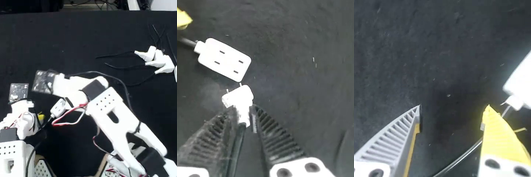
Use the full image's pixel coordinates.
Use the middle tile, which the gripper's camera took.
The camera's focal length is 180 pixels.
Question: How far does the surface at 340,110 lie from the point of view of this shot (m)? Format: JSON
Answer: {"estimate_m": 0.263}

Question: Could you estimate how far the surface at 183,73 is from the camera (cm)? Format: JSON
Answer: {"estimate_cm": 18.9}

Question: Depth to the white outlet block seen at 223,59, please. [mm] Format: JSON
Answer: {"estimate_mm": 187}

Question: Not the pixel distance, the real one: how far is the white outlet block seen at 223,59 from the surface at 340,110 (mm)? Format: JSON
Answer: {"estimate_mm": 179}

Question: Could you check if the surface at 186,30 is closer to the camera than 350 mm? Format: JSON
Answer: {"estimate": true}

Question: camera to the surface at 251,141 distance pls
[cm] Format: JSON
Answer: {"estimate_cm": 22.9}

